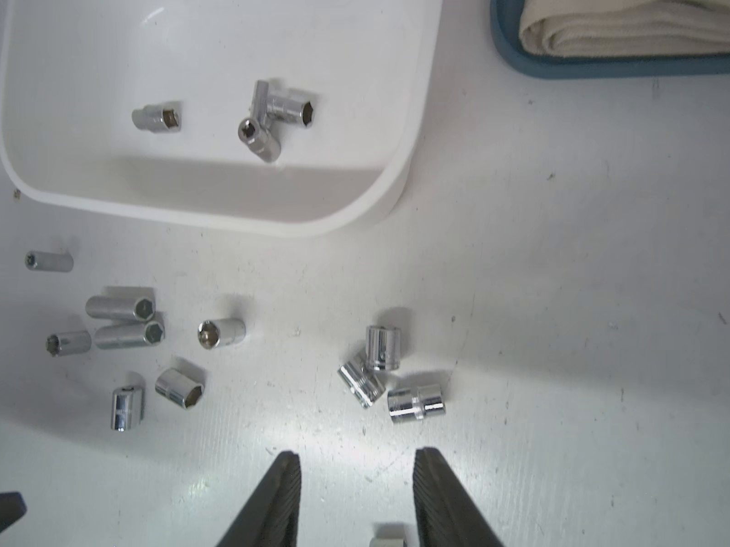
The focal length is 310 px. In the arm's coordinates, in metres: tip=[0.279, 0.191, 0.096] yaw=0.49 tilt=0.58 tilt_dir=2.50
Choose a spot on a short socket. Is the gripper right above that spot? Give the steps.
Short socket: at (383, 337)
Going straight down, the gripper lands at: (375, 391)
Error right in the image ≈ 0.005 m
Error up in the image ≈ 0.028 m
Image right, in the arm's axes = (cos(yaw), sin(yaw)) = (cos(0.49), sin(0.49)) = (0.882, 0.471)
Image up, in the arm's axes = (-sin(yaw), cos(yaw)) = (-0.471, 0.882)
Move = error right × image right + error up × image up = 0.005 × (0.882, 0.471) + 0.028 × (-0.471, 0.882) = (-0.009, 0.027) m
Goal = tip + move = (0.279, 0.191) + (-0.009, 0.027) = (0.270, 0.218) m
Length of the move = √((-0.009)² + 0.027²) = 0.028 m
Lined up (within 0.02 m)? 0.028 ≥ 0.02, so no
